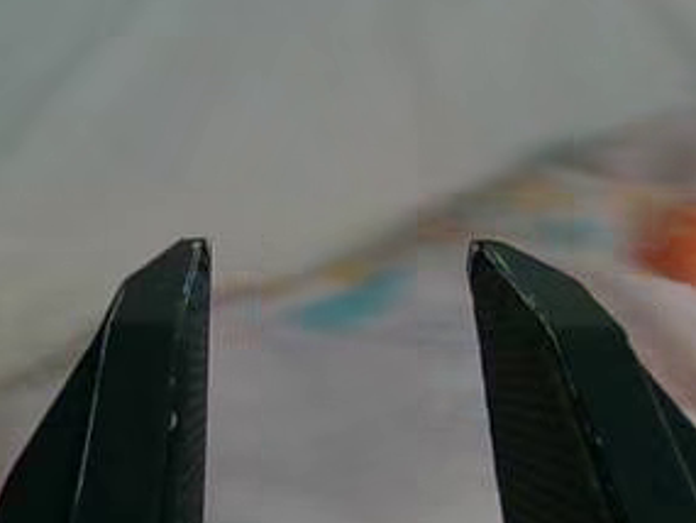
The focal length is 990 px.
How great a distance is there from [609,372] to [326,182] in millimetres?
315

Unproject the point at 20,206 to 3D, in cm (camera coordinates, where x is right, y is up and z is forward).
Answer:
(-12.5, 2.1, 37.2)

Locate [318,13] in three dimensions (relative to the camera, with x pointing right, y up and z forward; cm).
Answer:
(-1.3, 11.1, 44.0)

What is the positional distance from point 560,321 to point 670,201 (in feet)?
0.67

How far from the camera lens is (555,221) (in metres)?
0.29

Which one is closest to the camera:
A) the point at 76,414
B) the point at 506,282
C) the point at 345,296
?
the point at 76,414

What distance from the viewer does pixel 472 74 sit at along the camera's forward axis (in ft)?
1.44

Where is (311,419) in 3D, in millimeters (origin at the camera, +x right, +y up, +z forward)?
(-9, -37, 246)

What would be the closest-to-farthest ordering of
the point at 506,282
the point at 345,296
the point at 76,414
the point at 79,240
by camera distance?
the point at 76,414
the point at 506,282
the point at 345,296
the point at 79,240

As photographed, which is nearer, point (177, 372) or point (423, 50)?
point (177, 372)

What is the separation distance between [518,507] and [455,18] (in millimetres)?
380

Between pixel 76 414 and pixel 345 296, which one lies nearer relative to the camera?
pixel 76 414

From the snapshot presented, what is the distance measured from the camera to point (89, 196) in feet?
1.24

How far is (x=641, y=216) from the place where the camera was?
27.9cm

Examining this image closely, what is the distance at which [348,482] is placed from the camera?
232mm

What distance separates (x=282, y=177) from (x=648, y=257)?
168 mm

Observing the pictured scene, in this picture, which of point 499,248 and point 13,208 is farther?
point 13,208

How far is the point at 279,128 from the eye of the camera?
1.337 ft

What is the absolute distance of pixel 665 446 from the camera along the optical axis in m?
0.08

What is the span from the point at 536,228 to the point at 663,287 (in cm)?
4.2

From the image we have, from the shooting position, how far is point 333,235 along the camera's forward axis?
1.268ft

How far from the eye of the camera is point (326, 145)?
407mm

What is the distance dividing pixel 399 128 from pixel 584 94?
89mm
